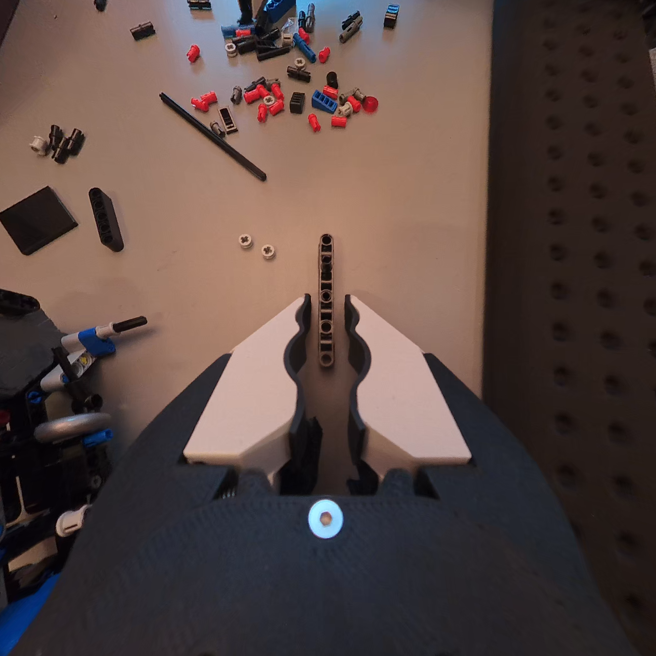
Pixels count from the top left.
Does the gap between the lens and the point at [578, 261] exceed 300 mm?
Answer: no
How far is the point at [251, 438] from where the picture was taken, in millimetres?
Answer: approximately 67 mm
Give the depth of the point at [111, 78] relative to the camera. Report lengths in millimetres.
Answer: approximately 190 mm
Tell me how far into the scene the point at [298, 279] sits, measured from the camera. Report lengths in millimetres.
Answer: approximately 160 mm
